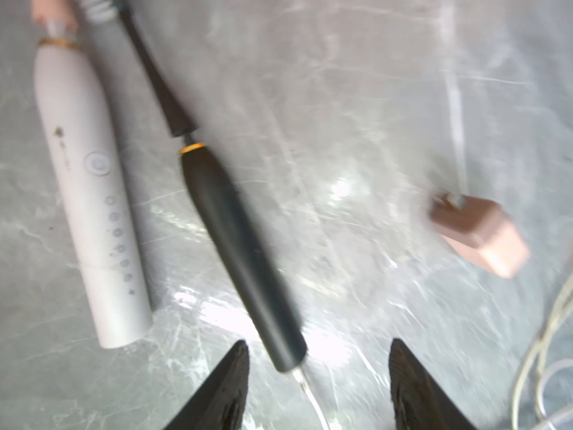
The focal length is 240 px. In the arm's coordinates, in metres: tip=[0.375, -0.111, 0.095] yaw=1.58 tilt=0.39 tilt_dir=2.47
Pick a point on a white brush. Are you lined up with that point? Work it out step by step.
White brush: at (88, 196)
Spot straight below the gripper: (293, 274)
Gap right in the image ~ -0.097 m
Gap up in the image ~ 0.055 m
Image right, in the arm's axes = (cos(yaw), sin(yaw)) = (cos(1.58), sin(1.58)) = (-0.009, 1.000)
Image up, in the arm's axes = (-sin(yaw), cos(yaw)) = (-1.000, -0.009)
Move = gap right * image right + gap up * image up = -0.097 * (-0.009, 1.000) + 0.055 * (-1.000, -0.009) = (-0.054, -0.097) m
New position = tip + move = (0.375, -0.111) + (-0.054, -0.097) = (0.321, -0.208) m
Length of the move = sqrt((-0.054)**2 + (-0.097)**2) = 0.111 m
Lined up (within 0.02 m)? 0.111 >= 0.02, so no
